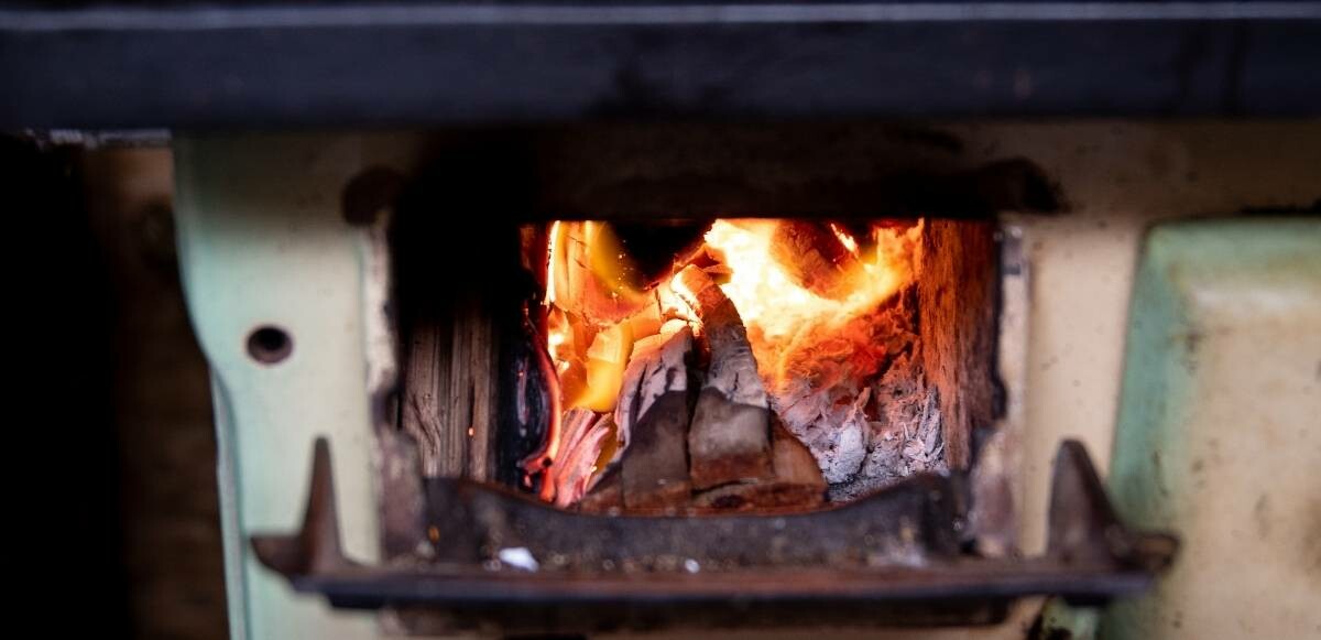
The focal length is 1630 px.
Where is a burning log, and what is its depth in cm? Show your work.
Location: (724, 393)
Opposite edges: (702, 271), (738, 480)
Apparent size = √((738 − 702)² + (480 − 271)²) = 212 px
Actual size ≈ 9.2 cm
Depth = focal length × actual size / apparent size = 1630 × 9.2 / 212 = 70.7 cm
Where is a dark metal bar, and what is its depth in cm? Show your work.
Location: (721, 561)
Opposite edges: (265, 561), (1170, 554)
Apparent size = √((1170 − 265)² + (561 − 554)²) = 905 px
Actual size ≈ 31.2 cm
Depth = focal length × actual size / apparent size = 1630 × 31.2 / 905 = 56.2 cm
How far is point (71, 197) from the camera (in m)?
0.79
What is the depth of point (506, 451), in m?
0.71
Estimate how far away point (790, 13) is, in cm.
52.6
